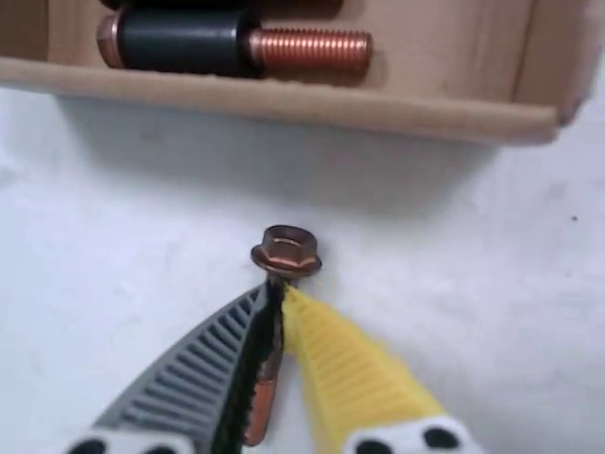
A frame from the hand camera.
Would you say the point at (137,204) sits under 7 cm away from the camera? Write 1 for yes and 0 for no. 0
The copper bolt at (285,253): less than 30 cm from camera? Write 1 for yes and 0 for no. 1
Which is the closer of the two, the point at (579,242) or the point at (268,433)? The point at (579,242).
